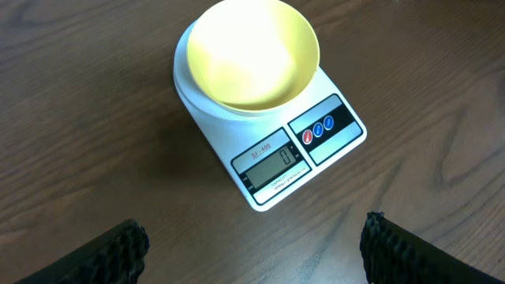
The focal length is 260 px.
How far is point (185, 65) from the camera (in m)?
0.27
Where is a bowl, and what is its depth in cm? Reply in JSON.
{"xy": [260, 79], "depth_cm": 26.8}
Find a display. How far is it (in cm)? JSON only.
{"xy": [274, 160], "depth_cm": 26.7}
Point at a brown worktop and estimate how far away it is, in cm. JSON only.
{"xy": [94, 118], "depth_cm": 29.4}
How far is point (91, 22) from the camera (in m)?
0.33
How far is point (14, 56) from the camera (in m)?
0.31
